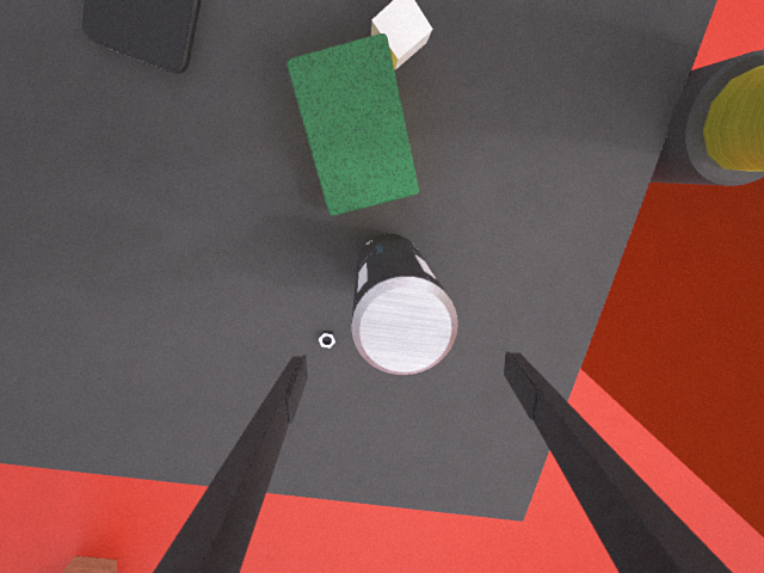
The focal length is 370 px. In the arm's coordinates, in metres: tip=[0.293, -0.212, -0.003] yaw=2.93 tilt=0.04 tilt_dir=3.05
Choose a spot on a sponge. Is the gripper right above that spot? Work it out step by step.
Sponge: at (355, 123)
Going straight down, the gripper lands at: (404, 360)
Offset right in the image: about -0.023 m
Offset up in the image: about 0.121 m
Image right, in the arm's axes = (cos(yaw), sin(yaw)) = (cos(2.93), sin(2.93)) = (-0.978, 0.210)
Image up, in the arm's axes = (-sin(yaw), cos(yaw)) = (-0.210, -0.978)
Move = offset right * image right + offset up * image up = -0.023 * (-0.978, 0.210) + 0.121 * (-0.210, -0.978) = (-0.003, -0.123) m
Target = tip + move = (0.293, -0.212) + (-0.003, -0.123) = (0.290, -0.335) m
Distance to move = sqrt((-0.003)^2 + (-0.123)^2) = 0.123 m
Lined up (within 0.02 m)? 0.123 >= 0.02, so no
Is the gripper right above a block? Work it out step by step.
Block: at (402, 29)
Going straight down, the gripper lands at: (404, 360)
Offset right in the image: about 0.009 m
Offset up in the image: about 0.176 m
Image right, in the arm's axes = (cos(yaw), sin(yaw)) = (cos(2.93), sin(2.93)) = (-0.978, 0.210)
Image up, in the arm's axes = (-sin(yaw), cos(yaw)) = (-0.210, -0.978)
Move = offset right * image right + offset up * image up = 0.009 * (-0.978, 0.210) + 0.176 * (-0.210, -0.978) = (-0.046, -0.170) m
Target = tip + move = (0.293, -0.212) + (-0.046, -0.170) = (0.247, -0.382) m
Distance to move = sqrt((-0.046)^2 + (-0.170)^2) = 0.176 m
Lined up (within 0.02 m)? 0.176 >= 0.02, so no
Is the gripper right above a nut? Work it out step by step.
Nut: at (327, 343)
Going straight down, the gripper lands at: (404, 360)
Offset right in the image: about -0.054 m
Offset up in the image: about -0.053 m, ignoring height (the point only appears above the landing spot because of the viewpoint)
Image right, in the arm's axes = (cos(yaw), sin(yaw)) = (cos(2.93), sin(2.93)) = (-0.978, 0.210)
Image up, in the arm's axes = (-sin(yaw), cos(yaw)) = (-0.210, -0.978)
Move = offset right * image right + offset up * image up = -0.054 * (-0.978, 0.210) + (-0.053) * (-0.210, -0.978) = (0.064, 0.040) m
Target = tip + move = (0.293, -0.212) + (0.064, 0.040) = (0.357, -0.172) m
Distance to move = sqrt(0.064^2 + 0.040^2) = 0.075 m
Lined up (within 0.02 m)? 0.075 >= 0.02, so no
